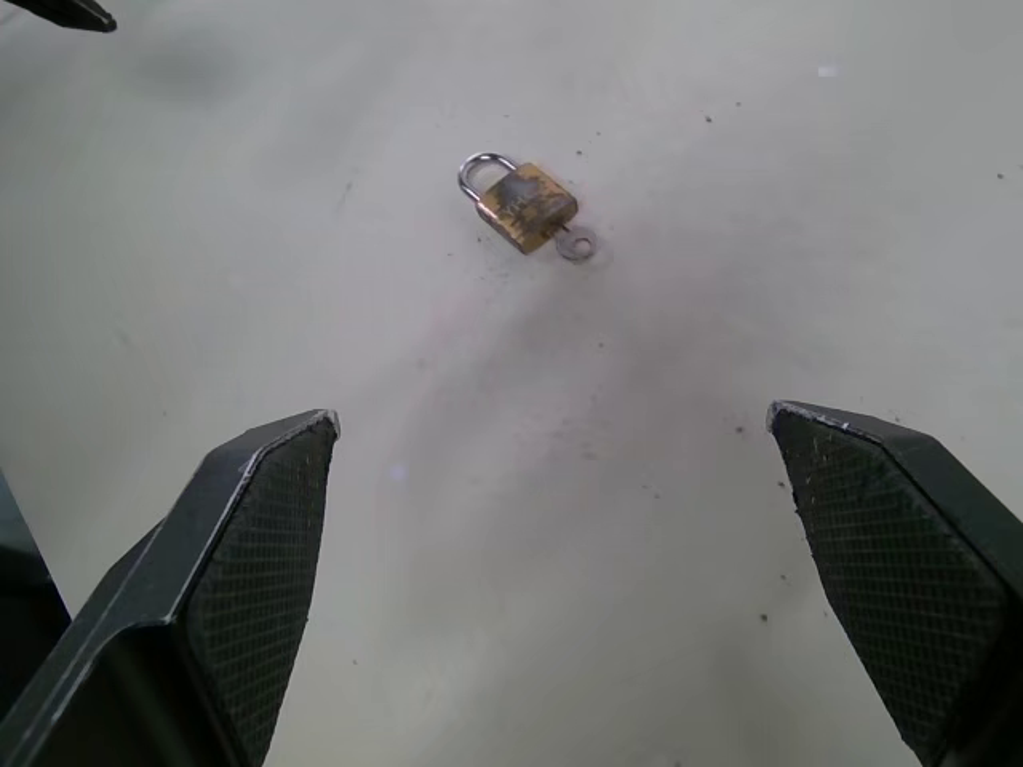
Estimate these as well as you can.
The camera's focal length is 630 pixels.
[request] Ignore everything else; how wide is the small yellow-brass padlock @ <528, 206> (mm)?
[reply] 22
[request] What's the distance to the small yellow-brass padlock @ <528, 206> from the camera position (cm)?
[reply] 18
